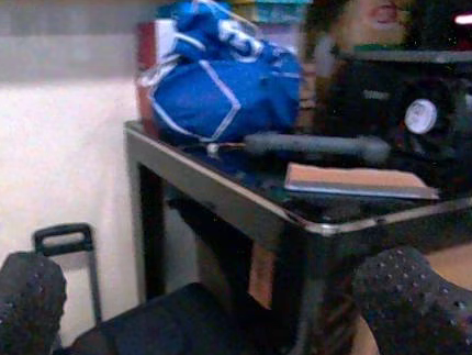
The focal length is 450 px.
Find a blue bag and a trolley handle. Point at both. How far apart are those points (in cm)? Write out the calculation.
Blue bag: pixel (218, 79), depth ~ 73.1 cm
Trolley handle: pixel (65, 245), depth ~ 100.6 cm
Offset in the image plane ~ 42.9 cm
Depth offset = 100.6 - 73.1 = 27.5 cm
Total distance = sqrt(offset in the image plane**2 + depth offset**2) = sqrt(42.9**2 + 27.5**2) = 51.0 cm
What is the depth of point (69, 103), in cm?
96.6
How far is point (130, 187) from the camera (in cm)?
107.1
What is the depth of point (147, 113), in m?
0.972
